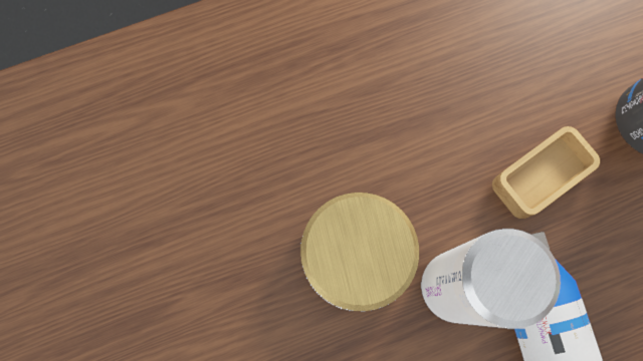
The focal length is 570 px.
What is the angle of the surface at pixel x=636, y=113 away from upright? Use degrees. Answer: 0°
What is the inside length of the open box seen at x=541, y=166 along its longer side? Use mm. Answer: 66 millimetres
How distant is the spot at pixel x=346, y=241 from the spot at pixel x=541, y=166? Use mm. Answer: 171 millimetres
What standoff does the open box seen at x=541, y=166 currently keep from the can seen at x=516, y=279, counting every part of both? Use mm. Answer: 47 millimetres
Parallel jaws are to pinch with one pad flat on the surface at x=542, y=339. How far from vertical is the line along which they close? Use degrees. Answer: 41°
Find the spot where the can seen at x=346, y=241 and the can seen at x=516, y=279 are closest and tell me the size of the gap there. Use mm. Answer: 9 millimetres
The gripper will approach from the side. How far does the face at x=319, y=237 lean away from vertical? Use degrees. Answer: 90°
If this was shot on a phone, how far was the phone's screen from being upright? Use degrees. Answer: 77°
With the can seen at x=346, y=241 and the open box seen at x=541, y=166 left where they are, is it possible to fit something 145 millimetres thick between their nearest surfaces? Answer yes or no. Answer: no
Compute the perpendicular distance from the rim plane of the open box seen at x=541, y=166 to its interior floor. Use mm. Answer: 18 millimetres
